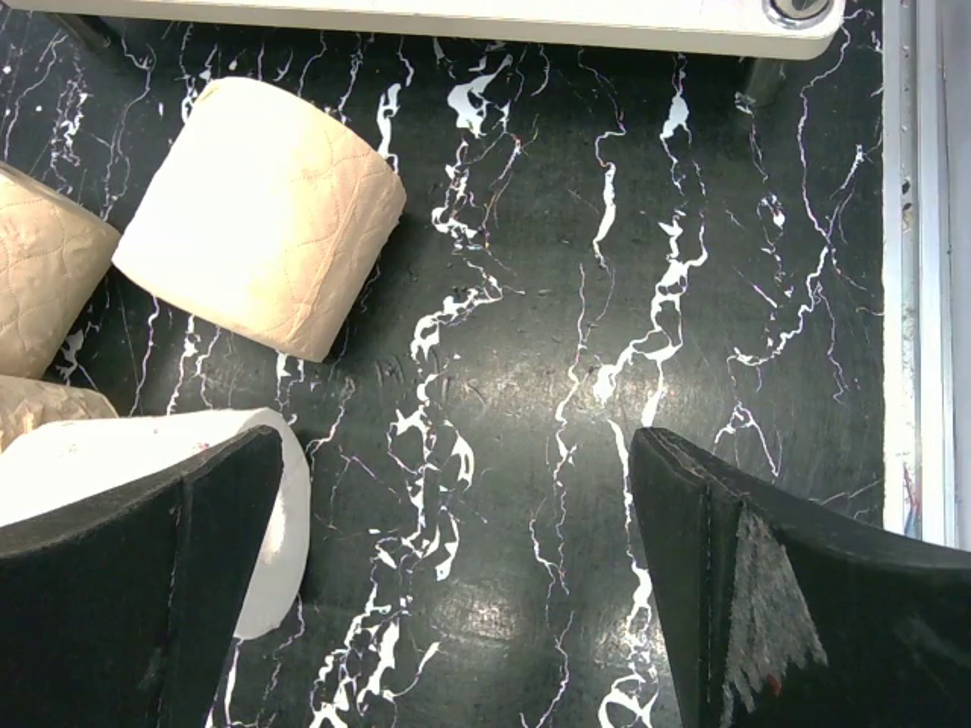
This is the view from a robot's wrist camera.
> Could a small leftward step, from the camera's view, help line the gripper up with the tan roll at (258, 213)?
Yes
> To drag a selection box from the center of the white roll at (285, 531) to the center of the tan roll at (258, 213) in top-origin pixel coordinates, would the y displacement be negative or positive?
Negative
